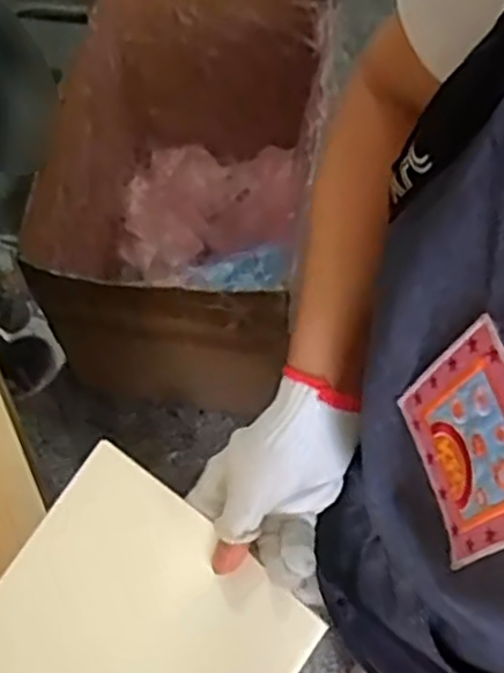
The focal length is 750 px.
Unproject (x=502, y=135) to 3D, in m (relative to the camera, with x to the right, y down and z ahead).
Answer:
(0.084, -0.067, 0.262)

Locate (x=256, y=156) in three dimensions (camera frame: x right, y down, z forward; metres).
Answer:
(0.008, -0.374, 1.625)

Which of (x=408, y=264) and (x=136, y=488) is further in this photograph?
(x=136, y=488)

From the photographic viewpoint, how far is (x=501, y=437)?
0.281m

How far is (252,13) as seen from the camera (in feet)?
4.177

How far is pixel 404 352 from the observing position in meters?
0.333

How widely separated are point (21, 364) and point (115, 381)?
211mm

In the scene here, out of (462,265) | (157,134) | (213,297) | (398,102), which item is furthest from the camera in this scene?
(157,134)

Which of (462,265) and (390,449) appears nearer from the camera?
(462,265)

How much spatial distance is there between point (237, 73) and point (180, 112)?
142mm

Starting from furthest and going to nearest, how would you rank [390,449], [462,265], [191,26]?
[191,26] → [390,449] → [462,265]

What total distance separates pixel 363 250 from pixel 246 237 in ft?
3.828

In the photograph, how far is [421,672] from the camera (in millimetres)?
503

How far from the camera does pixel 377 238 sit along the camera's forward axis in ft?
1.468

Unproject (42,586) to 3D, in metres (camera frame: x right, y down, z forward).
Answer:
(-0.136, 0.162, 0.475)

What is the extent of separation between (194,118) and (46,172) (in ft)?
1.559

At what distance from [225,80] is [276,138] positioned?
6.80 inches

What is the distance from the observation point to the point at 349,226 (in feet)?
1.462

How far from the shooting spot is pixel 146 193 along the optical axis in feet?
5.151

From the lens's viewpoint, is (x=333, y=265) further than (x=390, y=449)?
Yes

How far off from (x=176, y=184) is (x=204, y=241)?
124 millimetres

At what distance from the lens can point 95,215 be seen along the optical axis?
54.57 inches

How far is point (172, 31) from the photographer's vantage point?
4.410ft
